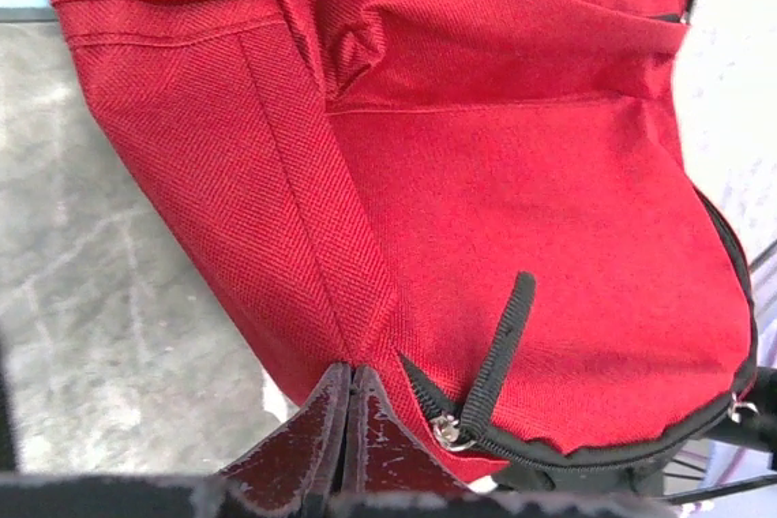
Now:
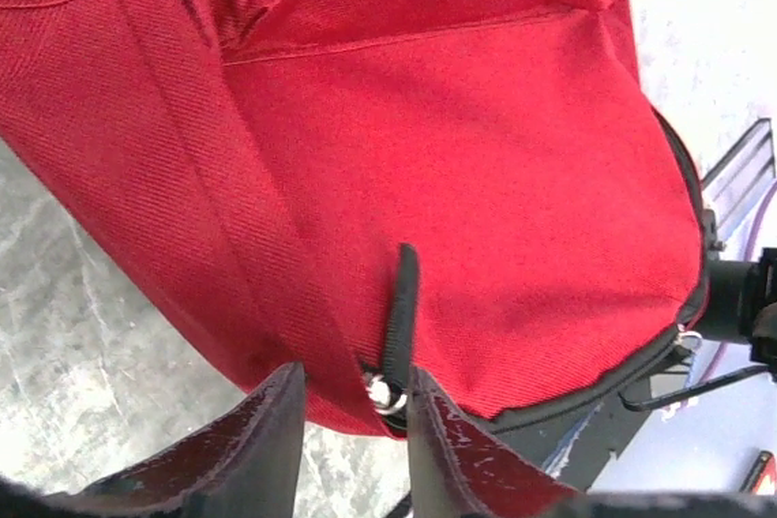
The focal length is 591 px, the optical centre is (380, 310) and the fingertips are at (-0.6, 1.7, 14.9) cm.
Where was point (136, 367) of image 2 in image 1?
[166, 391]
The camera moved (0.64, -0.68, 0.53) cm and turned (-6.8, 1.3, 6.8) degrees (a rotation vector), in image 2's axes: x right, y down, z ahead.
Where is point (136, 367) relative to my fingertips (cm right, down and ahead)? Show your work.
In image 1: (166, 391)
Lens distortion: small
Corrected for the turn = (166, 391) rotated by (6.8, -1.3, -6.8) degrees = (160, 346)
Disparity in x = 160 − 136 = 24 px
Pixels from centre = 160 − 380 = -220 px
Depth = (focal length × move right − pixels from centre × move ahead) / disparity = (591 × 0.64 − (-220) × 0.53) / 24 = (378.24 − (-116.6)) / 24 = 494.84 / 24 = 20.6 cm
Right of the camera = (x − centre x) × depth / focal length = (136 − 380) × 20.6 / 591 = -8.5 cm
Down from the camera = (y − centre y) × depth / focal length = (367 − 310) × 20.6 / 591 = 2.0 cm
Offset = (right, down, depth) − fingertips = (-8.5, 2.0, 20.6) − (-0.6, 1.7, 14.9) = (-7.9, 0.3, 5.7) cm
Between the fingers? no
